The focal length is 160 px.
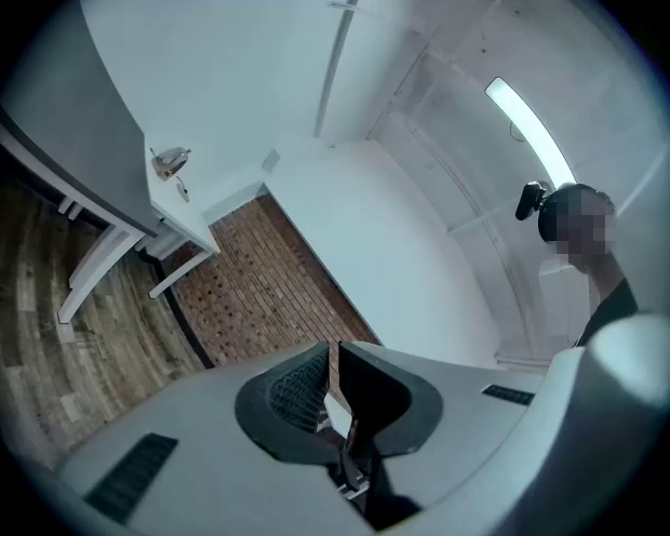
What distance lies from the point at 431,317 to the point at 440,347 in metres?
0.355

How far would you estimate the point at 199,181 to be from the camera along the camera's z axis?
93.2cm

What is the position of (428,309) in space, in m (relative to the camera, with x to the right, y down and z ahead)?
(0.916, 0.413, 1.467)

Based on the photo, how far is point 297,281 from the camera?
1.349 m

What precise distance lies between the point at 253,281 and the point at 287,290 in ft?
0.969

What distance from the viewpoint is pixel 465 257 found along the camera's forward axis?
1.742 meters

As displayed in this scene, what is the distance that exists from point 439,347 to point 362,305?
990 mm

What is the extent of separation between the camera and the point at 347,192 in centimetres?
147.8

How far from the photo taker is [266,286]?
50.16 inches

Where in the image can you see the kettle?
[170, 159]

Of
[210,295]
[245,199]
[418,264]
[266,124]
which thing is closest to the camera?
[266,124]

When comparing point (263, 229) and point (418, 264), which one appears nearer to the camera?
point (263, 229)

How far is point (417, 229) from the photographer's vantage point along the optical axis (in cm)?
160.9

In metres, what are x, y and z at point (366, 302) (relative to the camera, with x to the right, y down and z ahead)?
(0.264, 0.283, 1.330)

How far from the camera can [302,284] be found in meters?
1.353

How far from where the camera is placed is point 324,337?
51.77 inches

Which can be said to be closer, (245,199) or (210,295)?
(210,295)

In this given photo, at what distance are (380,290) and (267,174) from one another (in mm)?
1432
